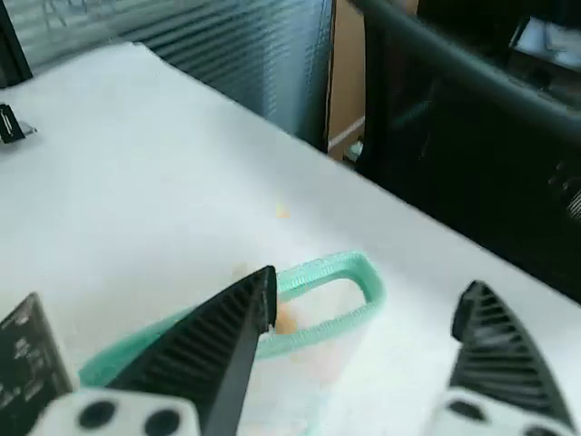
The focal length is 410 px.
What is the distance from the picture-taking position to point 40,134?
52.1cm

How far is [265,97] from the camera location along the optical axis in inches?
41.97

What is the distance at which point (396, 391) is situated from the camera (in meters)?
0.349

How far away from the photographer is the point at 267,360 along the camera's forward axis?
0.356 meters

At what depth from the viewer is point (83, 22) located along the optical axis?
659mm

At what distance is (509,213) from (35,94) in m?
0.646

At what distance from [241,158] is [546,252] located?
386 mm

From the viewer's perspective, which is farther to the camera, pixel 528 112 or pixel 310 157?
pixel 310 157

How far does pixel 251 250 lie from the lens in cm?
43.3

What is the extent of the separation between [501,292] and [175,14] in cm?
71.6

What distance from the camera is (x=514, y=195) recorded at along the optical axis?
0.461m

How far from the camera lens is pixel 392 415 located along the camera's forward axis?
0.336 metres

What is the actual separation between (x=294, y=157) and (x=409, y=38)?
0.201m

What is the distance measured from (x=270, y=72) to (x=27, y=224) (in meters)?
0.727

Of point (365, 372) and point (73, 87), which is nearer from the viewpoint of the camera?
point (365, 372)

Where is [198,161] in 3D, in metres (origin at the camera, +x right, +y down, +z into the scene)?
(-0.129, -0.072, 0.516)

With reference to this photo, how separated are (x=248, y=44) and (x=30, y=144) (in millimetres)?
558

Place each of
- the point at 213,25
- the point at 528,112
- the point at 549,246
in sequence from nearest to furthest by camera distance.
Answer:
the point at 528,112 < the point at 549,246 < the point at 213,25

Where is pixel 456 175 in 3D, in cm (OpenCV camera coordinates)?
(19.2, -5.3, 50.6)

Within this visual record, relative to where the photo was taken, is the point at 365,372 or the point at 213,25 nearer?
the point at 365,372

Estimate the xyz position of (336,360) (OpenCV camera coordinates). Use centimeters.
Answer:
(3.1, 12.5, 36.1)

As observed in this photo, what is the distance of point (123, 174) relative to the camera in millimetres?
488

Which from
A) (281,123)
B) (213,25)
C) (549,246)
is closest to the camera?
(549,246)
